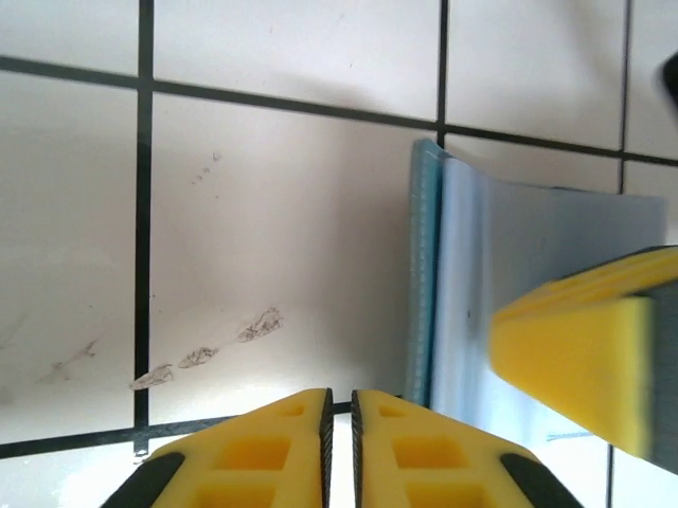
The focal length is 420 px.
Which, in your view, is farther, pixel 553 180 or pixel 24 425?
pixel 553 180

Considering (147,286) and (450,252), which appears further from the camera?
(450,252)

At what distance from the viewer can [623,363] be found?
9.0 centimetres

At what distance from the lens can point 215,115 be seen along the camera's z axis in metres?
0.125

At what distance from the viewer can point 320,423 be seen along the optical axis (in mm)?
74

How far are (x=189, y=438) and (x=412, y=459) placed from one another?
0.038 metres

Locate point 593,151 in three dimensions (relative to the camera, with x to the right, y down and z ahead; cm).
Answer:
(11.4, -4.6, 18.4)

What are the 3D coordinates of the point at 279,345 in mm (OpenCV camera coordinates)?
(-19, 29, 134)

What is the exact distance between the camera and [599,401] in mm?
94

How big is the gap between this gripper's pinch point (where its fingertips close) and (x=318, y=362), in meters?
0.046

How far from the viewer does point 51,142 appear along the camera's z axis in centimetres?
11.0

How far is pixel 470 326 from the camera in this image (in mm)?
147

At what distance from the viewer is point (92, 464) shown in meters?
0.116

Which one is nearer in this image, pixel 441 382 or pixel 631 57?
pixel 441 382

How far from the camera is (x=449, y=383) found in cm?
14.1

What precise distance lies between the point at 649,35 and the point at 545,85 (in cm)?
7.2

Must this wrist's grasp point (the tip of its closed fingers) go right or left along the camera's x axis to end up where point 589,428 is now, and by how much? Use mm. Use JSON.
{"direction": "right", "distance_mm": 57}

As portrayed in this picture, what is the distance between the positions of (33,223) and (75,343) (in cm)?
3.4

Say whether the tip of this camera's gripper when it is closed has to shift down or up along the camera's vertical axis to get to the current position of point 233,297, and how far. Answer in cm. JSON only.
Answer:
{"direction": "up", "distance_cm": 2.1}

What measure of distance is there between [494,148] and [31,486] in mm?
184

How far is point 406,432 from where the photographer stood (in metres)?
0.072

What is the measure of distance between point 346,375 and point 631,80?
7.33 inches

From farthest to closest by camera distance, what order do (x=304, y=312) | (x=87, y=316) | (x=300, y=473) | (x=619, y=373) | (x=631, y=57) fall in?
(x=631, y=57)
(x=304, y=312)
(x=87, y=316)
(x=619, y=373)
(x=300, y=473)

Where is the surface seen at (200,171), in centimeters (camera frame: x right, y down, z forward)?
(-4.0, -2.5, 12.4)

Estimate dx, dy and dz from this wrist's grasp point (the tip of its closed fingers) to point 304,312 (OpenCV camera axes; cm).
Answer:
(-1.2, -1.6, 4.3)

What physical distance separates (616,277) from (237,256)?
107mm

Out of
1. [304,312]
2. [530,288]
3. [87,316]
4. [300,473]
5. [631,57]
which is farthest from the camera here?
[631,57]
